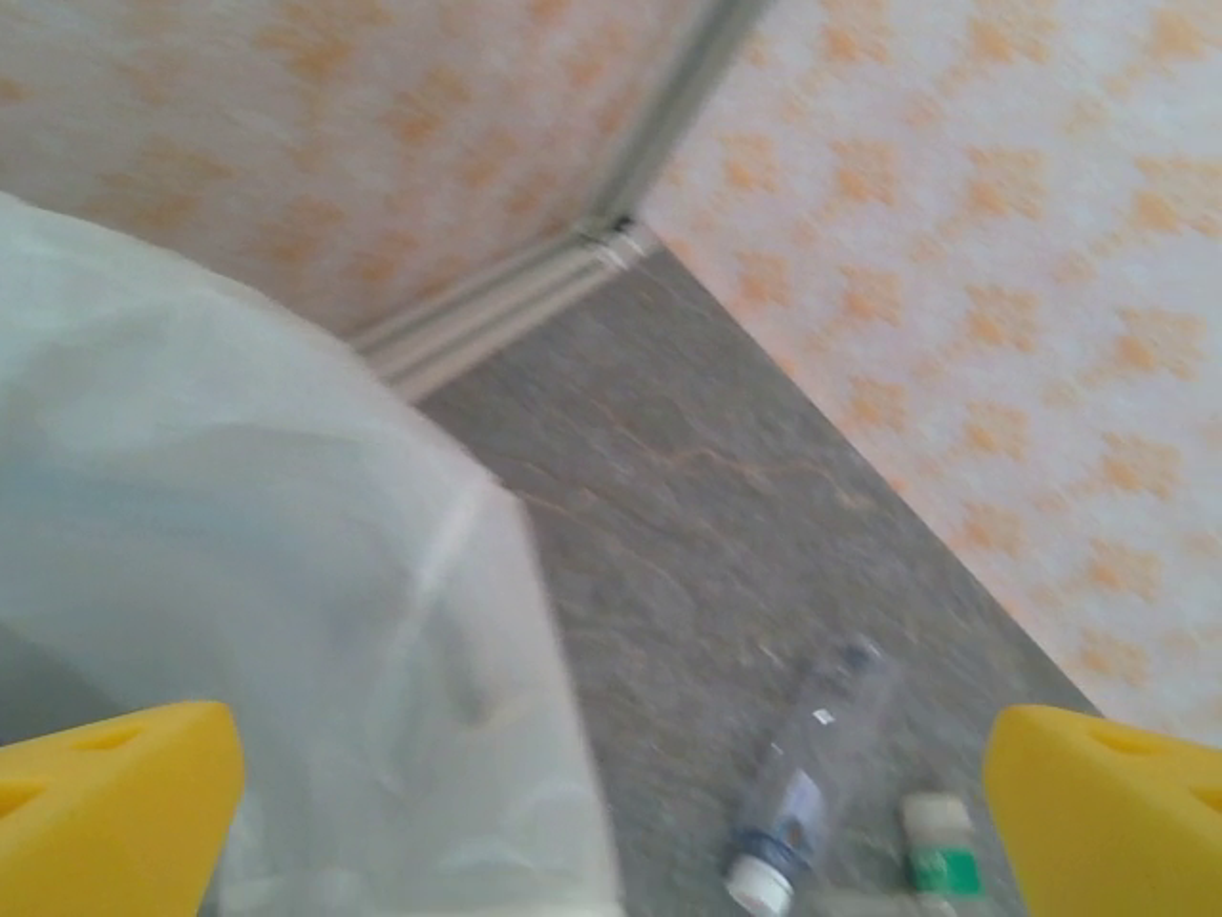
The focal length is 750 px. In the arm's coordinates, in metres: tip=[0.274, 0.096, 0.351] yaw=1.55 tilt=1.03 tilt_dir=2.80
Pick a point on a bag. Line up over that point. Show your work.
Bag: at (235, 526)
Going straight down, the gripper lands at: (449, 787)
Offset right in the picture ≈ -0.052 m
Offset up in the picture ≈ 0.063 m
Picture right, in the arm's axes = (cos(yaw), sin(yaw)) = (cos(1.55), sin(1.55)) = (0.021, 1.000)
Picture up, in the arm's axes = (-sin(yaw), cos(yaw)) = (-1.000, 0.021)
Move = offset right × picture right + offset up × picture up = -0.052 × (0.021, 1.000) + 0.063 × (-1.000, 0.021) = (-0.064, -0.051) m
New position = tip + move = (0.274, 0.096) + (-0.064, -0.051) = (0.210, 0.045) m
Distance to move = √((-0.064)² + (-0.051)²) = 0.082 m
Lined up to begin with (within 0.02 m)? 0.082 ≥ 0.02, so no
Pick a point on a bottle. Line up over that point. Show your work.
Bottle: at (804, 788)
Going straight down, the gripper lands at: (449, 787)
Offset right in the picture ≈ 0.282 m
Offset up in the picture ≈ 0.029 m
Picture right, in the arm's axes = (cos(yaw), sin(yaw)) = (cos(1.55), sin(1.55)) = (0.021, 1.000)
Picture up, in the arm's axes = (-sin(yaw), cos(yaw)) = (-1.000, 0.021)
Move = offset right × picture right + offset up × picture up = 0.282 × (0.021, 1.000) + 0.029 × (-1.000, 0.021) = (-0.023, 0.283) m
New position = tip + move = (0.274, 0.096) + (-0.023, 0.283) = (0.251, 0.379) m
Distance to move = √((-0.023)² + 0.283²) = 0.284 m
Lined up to begin with (within 0.02 m)? 0.284 ≥ 0.02, so no
